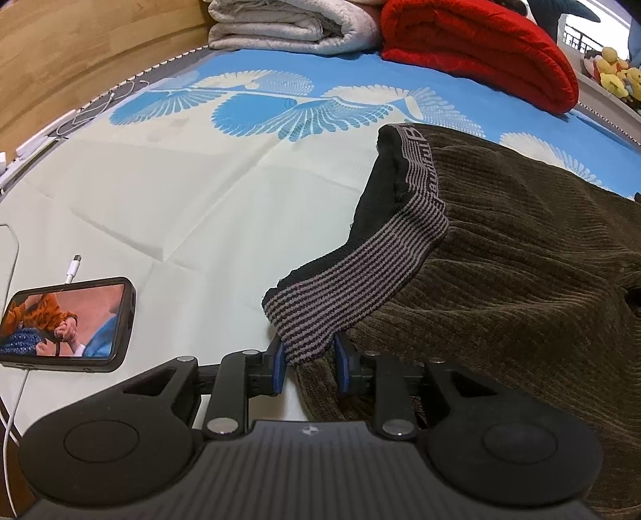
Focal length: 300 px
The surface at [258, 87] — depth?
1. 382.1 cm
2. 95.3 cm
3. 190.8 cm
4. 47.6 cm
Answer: 4.
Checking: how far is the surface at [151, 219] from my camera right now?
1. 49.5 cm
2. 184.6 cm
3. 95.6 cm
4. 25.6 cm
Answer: 4.
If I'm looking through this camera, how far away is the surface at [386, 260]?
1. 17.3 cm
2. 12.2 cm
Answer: 1.
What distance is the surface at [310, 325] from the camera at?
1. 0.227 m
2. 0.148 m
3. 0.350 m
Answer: 2.
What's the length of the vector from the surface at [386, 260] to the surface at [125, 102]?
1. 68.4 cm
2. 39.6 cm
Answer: 1.
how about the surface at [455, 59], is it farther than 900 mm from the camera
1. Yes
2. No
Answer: 2.
